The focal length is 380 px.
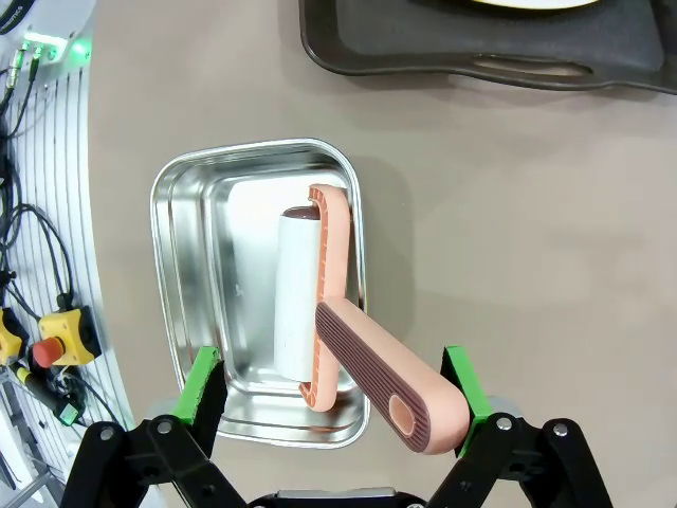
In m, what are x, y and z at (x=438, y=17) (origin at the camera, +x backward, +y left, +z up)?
(-0.211, -0.065, 0.161)

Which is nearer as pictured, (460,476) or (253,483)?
(460,476)

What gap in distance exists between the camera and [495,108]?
0.219 metres

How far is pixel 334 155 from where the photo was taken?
0.613ft

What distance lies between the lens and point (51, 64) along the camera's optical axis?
1.336 feet

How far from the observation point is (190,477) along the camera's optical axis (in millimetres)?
70

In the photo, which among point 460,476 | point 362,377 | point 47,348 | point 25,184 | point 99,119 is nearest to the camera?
point 460,476

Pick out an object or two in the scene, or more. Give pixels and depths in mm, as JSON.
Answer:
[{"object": "ribbed salmon plastic handle", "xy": [376, 370], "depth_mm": 136}, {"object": "lint roller", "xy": [336, 337], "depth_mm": 175}, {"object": "smooth steel pan", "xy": [181, 255], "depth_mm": 237}]

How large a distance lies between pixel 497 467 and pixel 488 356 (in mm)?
186

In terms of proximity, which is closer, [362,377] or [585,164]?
[362,377]

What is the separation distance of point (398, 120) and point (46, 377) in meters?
0.692

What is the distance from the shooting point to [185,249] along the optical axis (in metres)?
0.241

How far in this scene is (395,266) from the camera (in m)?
0.249

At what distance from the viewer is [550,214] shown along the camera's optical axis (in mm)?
224

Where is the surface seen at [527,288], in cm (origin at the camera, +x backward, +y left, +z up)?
(-23.5, -12.6, -1.8)

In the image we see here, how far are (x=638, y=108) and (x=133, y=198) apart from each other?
0.390 m

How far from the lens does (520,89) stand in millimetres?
213

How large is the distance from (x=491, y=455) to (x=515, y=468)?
18mm
